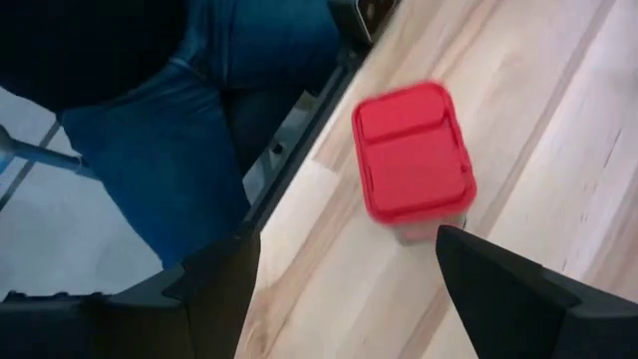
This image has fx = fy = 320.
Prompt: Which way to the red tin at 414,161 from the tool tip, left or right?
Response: right

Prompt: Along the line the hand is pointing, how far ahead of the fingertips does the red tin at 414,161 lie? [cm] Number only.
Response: 4.1

